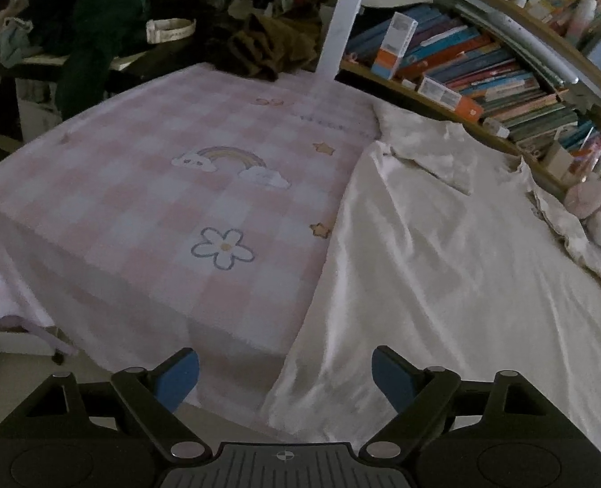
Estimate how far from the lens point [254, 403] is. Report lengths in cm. I'd say 19.4 centimetres.
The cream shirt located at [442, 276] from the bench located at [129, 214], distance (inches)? Roughly 9.3 inches.
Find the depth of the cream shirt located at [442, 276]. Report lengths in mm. Roughly 250 millimetres from the viewpoint.
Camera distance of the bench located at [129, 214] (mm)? About 208 millimetres from the camera.
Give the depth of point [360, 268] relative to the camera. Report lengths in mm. That's 225 millimetres.
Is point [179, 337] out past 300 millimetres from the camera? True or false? False.
